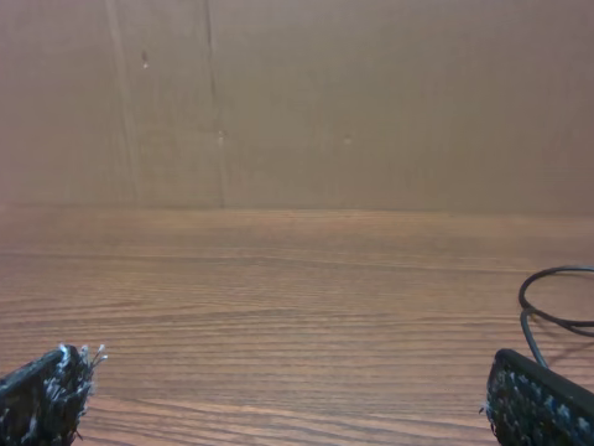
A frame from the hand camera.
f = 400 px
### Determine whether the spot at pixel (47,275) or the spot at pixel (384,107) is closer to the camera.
the spot at pixel (47,275)

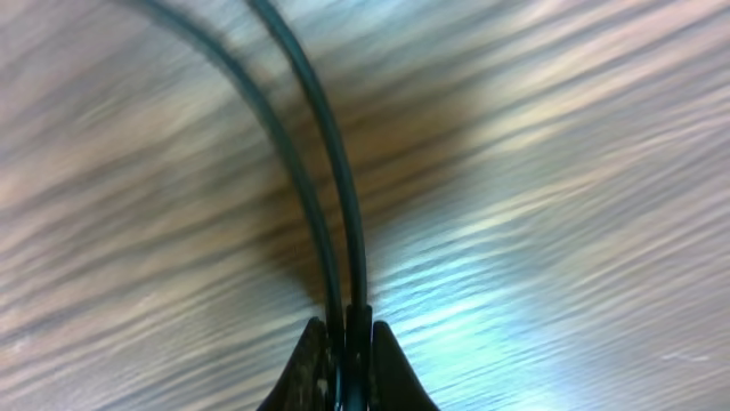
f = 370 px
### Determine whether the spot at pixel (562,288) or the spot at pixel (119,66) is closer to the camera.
the spot at pixel (119,66)

